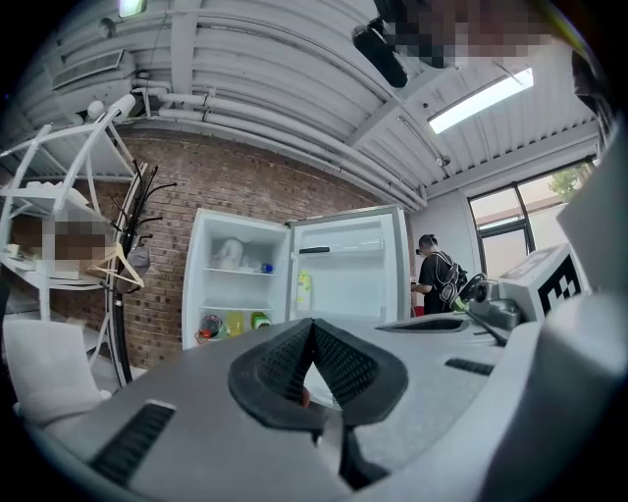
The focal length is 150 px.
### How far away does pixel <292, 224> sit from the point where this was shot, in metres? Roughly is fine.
0.71 m

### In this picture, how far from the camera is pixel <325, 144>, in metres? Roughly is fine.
1.37 m

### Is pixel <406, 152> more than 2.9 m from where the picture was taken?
No

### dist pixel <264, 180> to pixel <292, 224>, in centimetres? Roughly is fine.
90 cm

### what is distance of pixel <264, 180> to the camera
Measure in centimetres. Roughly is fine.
133 cm

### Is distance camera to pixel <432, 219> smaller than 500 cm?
Yes

